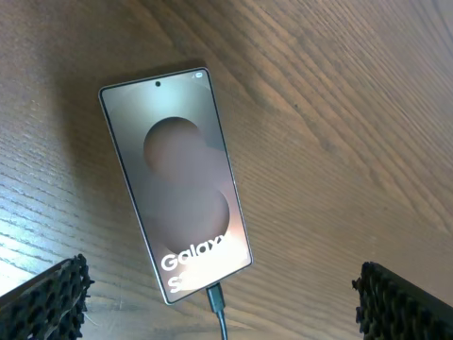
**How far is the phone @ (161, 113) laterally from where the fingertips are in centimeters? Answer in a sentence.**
The horizontal offset in the image from the tool tip to the phone is 4.6cm left.

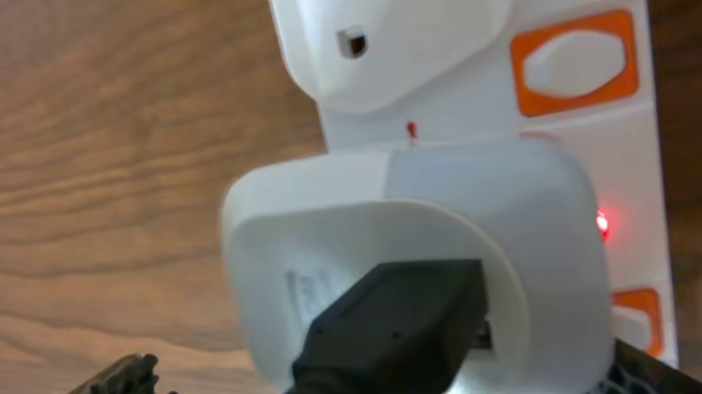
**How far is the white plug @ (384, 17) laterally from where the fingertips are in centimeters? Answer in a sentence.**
The horizontal offset in the image from the tool tip to the white plug @ (384, 17) is 0.9cm right.

